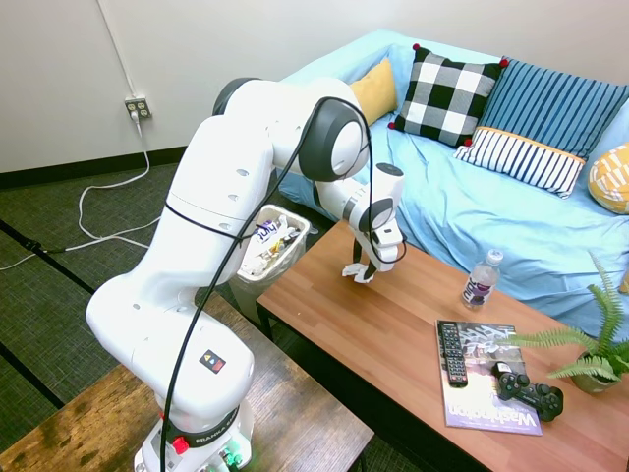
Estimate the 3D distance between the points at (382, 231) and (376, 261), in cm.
8.5
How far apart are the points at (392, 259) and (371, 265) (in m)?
0.087
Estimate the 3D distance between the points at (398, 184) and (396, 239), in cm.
14.0
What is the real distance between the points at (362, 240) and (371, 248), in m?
0.054
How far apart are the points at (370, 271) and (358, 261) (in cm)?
9.5
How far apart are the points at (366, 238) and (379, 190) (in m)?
0.199
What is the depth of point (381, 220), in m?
0.862
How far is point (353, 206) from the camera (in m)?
0.841
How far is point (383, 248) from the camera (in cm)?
93.9
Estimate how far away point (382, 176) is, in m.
0.860
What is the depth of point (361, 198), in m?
0.839
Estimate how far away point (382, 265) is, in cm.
95.5
